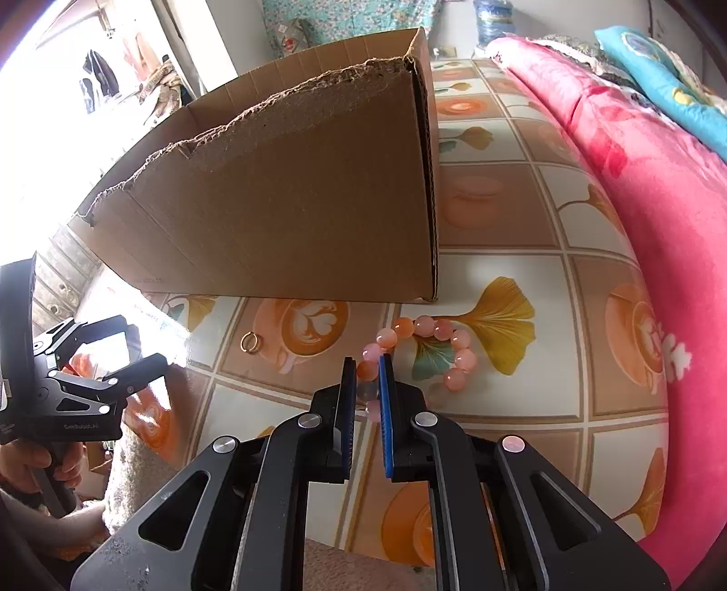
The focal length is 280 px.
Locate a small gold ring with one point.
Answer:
[250,342]

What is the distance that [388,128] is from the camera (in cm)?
6.3

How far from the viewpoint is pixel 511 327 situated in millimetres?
121

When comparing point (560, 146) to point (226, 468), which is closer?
point (226, 468)

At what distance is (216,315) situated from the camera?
0.168 metres

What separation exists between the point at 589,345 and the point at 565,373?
0.020 m

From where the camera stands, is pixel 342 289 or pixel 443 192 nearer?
pixel 342 289

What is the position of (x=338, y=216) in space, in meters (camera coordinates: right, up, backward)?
(-0.012, 0.029, -0.095)

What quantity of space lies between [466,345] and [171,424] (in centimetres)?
18.0

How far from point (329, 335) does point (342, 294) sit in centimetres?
2.2

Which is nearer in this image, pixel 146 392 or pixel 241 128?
pixel 241 128

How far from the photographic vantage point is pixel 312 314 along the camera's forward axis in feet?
0.495

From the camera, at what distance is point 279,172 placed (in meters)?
0.080

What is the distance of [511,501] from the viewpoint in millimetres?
52

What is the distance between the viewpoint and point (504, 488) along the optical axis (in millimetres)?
60

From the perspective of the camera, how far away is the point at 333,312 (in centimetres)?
14.9

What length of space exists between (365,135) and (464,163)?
0.166 metres

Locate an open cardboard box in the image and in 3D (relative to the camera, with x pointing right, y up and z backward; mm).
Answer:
(291, 213), at (-30, 31, -97)

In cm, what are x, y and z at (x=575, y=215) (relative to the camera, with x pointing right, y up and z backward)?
(13.6, 5.5, -14.4)

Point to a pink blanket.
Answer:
(658, 218)
